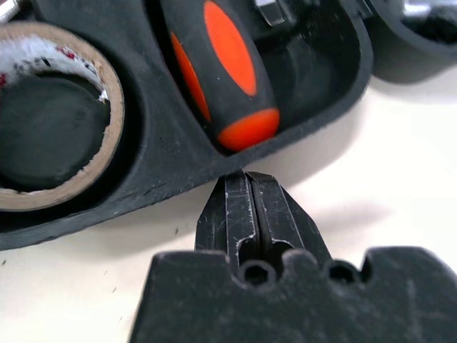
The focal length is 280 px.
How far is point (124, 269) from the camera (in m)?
0.10
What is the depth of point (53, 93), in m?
0.11
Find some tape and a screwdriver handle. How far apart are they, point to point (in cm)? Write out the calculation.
Tape: at (43, 115), depth: about 10.5 cm
Screwdriver handle: at (221, 71), depth: about 9.0 cm
Difference across the image: about 6.8 cm
Depth difference = 10.5 - 9.0 = 1.5 cm
Distance = sqrt(difference across the image^2 + depth difference^2) = sqrt(6.8^2 + 1.5^2) = 7.0 cm
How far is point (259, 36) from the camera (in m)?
0.12
